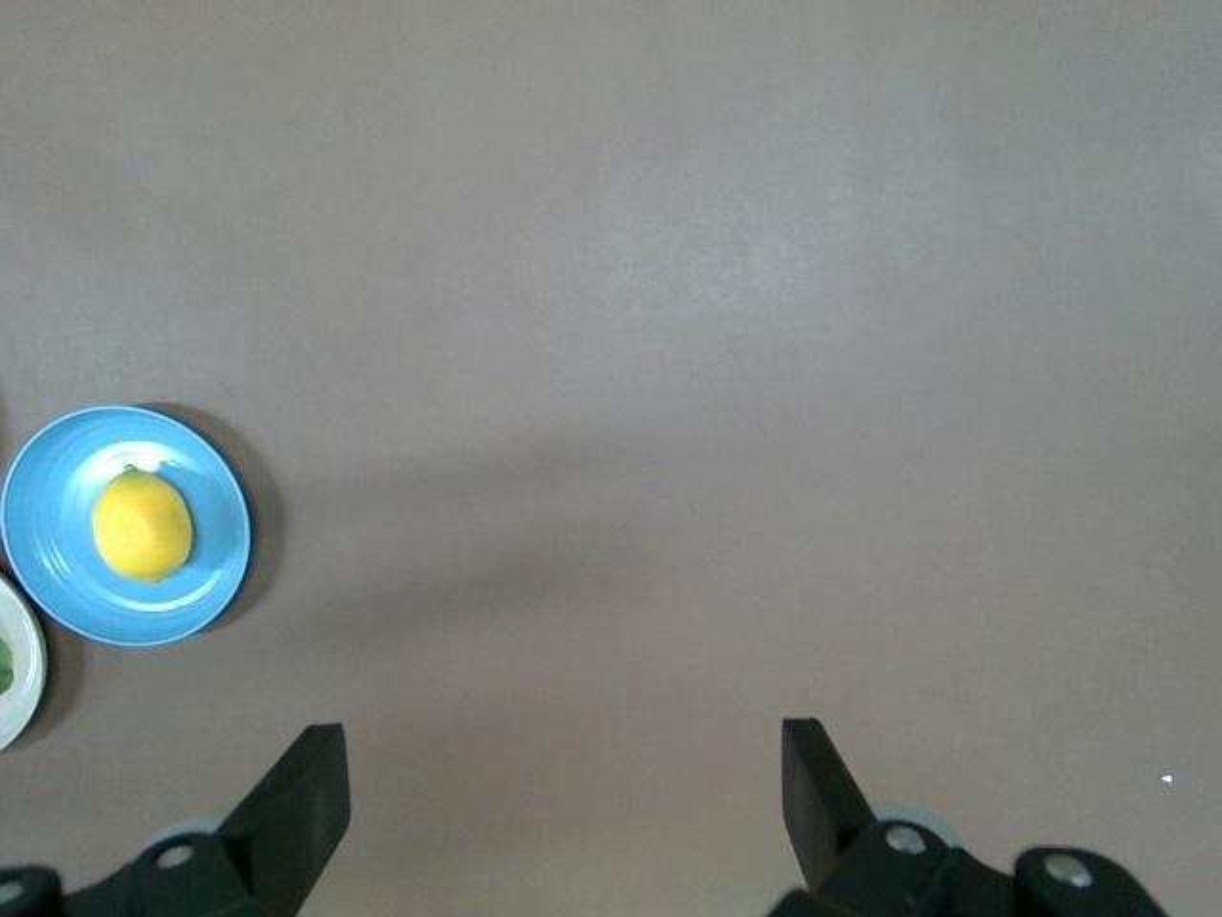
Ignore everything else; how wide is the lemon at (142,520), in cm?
about 7.8 cm
